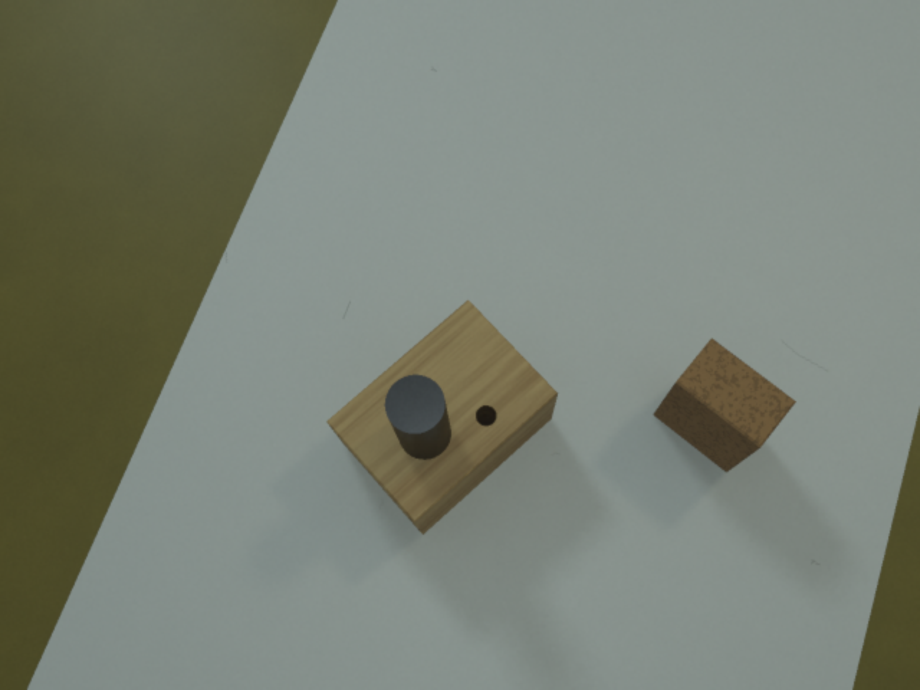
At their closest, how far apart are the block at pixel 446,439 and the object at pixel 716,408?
approx. 3.9 centimetres
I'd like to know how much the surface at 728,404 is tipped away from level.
approx. 0 degrees
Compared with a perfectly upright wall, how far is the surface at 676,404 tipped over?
approx. 0 degrees
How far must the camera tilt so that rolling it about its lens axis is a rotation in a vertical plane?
approx. 73 degrees
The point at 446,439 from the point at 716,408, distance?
approx. 9.1 centimetres
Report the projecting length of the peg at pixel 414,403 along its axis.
approx. 4.5 centimetres
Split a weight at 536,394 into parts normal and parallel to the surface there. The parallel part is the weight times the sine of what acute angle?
approx. 0 degrees
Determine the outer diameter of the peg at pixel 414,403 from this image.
approx. 1.8 centimetres
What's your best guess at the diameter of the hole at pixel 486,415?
approx. 0.7 centimetres
